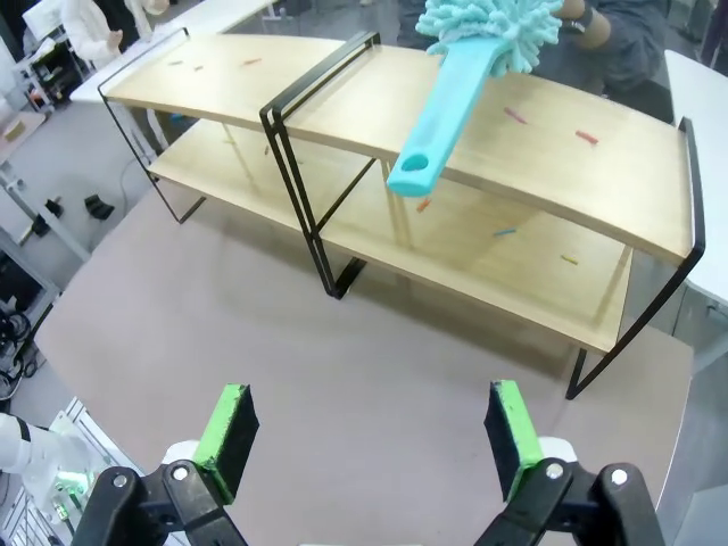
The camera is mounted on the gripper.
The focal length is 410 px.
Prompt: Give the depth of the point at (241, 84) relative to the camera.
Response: 46.3 centimeters

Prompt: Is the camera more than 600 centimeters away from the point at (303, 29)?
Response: no

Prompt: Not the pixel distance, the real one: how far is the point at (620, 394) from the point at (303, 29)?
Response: 310.4 centimeters

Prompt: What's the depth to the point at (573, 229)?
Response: 49.6 centimeters

